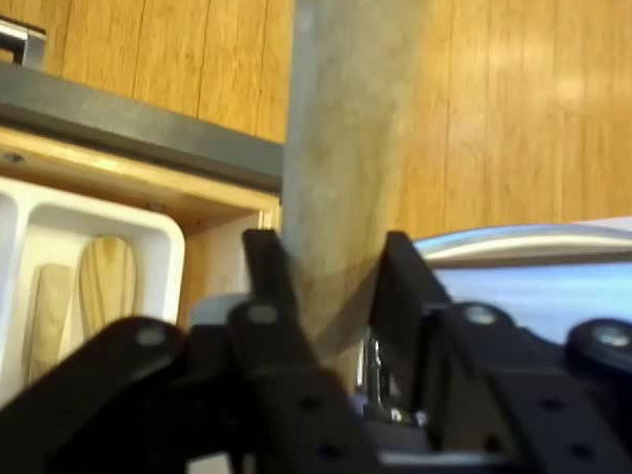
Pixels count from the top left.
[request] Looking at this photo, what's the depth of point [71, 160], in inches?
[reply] 13.8 in
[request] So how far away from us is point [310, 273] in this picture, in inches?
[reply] 6.3 in
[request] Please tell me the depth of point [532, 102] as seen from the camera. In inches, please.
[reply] 81.4 in
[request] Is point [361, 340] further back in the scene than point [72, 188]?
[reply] nope
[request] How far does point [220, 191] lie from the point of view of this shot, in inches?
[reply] 16.0 in
